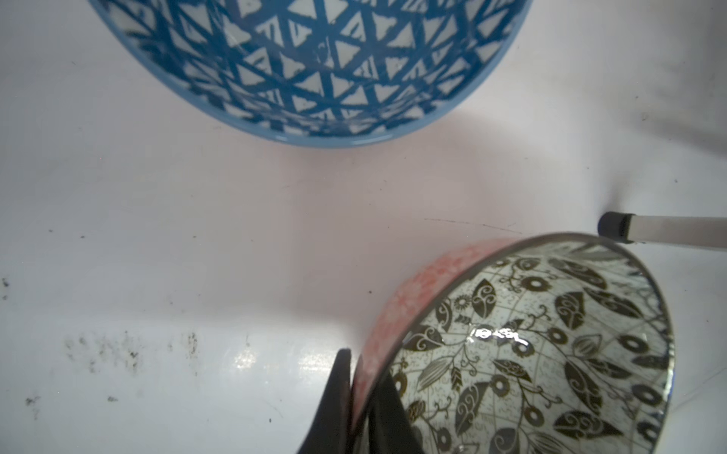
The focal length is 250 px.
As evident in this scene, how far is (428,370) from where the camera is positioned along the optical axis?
12.0 centimetres

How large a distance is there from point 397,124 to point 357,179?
53 mm

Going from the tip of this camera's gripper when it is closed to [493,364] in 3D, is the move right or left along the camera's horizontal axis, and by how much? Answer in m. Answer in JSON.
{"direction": "right", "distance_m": 0.066}

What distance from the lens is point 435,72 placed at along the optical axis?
0.09m

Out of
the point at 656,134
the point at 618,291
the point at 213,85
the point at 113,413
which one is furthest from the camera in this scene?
the point at 656,134

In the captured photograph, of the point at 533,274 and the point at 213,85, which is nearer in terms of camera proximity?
the point at 213,85

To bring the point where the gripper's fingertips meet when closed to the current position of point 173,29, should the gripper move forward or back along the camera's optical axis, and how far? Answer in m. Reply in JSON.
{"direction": "back", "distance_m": 0.024}

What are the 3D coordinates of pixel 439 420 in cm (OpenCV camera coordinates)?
(3.7, 8.8, 11.9)

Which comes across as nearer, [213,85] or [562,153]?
[213,85]

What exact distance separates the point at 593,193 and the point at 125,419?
25.2 centimetres

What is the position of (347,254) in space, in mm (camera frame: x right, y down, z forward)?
(-6, 15, 121)

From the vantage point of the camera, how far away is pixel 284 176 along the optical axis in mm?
114

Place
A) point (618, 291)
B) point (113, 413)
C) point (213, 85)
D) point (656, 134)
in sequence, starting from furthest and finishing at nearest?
1. point (656, 134)
2. point (113, 413)
3. point (618, 291)
4. point (213, 85)

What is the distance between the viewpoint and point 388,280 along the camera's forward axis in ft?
0.41

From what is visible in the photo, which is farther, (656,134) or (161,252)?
(656,134)

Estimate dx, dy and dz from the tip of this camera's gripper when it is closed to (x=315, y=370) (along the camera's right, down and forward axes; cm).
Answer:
(-2.1, 1.8, 3.1)

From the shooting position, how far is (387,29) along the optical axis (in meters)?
0.11

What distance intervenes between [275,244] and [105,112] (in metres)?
0.08

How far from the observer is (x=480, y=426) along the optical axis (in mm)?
120

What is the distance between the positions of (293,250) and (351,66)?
3.11 inches

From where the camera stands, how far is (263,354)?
0.395 ft

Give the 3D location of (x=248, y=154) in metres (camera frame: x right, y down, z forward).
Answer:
(-0.049, -0.027, 0.111)

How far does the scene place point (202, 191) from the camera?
0.11 meters

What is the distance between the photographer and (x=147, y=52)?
0.06 metres

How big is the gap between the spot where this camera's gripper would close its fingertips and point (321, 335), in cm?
3.5

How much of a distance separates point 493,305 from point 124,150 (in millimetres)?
174

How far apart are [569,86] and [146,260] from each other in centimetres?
21.5
